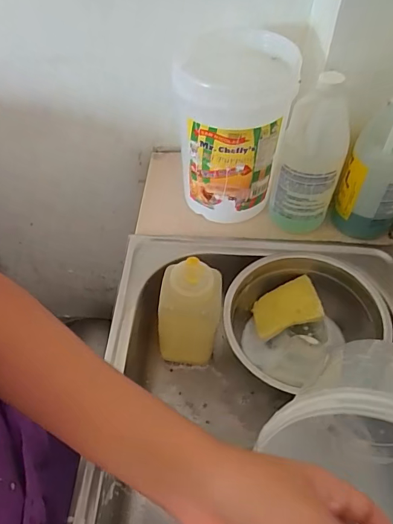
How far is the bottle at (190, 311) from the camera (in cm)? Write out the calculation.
Edge pixels: (195, 256), (184, 364)
Physical size ~ 14.5 cm
Size in pixels = sqrt((195 - 184)**2 + (364 - 256)**2) = 109 px
Focal length ~ 420 px
Distance = focal length * physical size / size in pixels = 420 * 14.5 / 109 = 55.9 cm
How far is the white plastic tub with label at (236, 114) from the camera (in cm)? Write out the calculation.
Edge pixels: (233, 29), (233, 223)
Physical size ~ 28.4 cm
Size in pixels = 223 - 29 = 194 px
Distance = focal length * physical size / size in pixels = 420 * 28.4 / 194 = 61.5 cm
